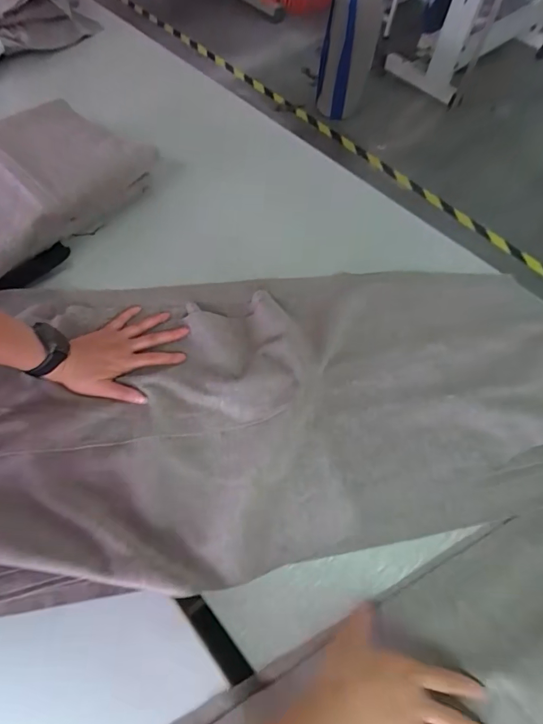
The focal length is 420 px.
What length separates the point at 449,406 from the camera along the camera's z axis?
0.531 meters

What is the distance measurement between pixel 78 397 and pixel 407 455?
1.324 feet

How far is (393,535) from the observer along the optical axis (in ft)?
1.520

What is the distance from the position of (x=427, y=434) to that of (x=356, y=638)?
0.769ft

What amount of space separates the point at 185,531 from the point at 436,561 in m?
0.268

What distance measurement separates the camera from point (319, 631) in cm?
41.4

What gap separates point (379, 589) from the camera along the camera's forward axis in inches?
17.16

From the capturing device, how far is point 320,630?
41.5cm

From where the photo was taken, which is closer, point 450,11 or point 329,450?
point 329,450

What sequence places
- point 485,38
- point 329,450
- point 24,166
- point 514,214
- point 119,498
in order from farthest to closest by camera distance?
point 485,38, point 514,214, point 24,166, point 329,450, point 119,498

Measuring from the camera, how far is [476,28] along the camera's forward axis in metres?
2.132

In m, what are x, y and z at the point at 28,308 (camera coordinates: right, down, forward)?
(-0.332, -0.069, 0.551)

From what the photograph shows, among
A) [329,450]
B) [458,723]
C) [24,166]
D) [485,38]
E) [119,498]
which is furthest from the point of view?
[485,38]

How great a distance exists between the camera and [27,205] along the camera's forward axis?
563 mm

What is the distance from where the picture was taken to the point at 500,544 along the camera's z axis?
1.521ft

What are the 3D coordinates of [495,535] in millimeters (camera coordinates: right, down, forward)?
(239, 191, 469)

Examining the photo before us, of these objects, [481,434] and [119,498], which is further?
[481,434]

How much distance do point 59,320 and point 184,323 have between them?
0.167m

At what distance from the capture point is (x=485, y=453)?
1.673ft

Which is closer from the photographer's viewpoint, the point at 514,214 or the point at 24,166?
the point at 24,166

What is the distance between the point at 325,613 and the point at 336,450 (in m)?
0.170

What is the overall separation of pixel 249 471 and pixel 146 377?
0.176 m

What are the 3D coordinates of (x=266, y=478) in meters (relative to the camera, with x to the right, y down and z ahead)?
(-0.007, 0.133, 0.463)
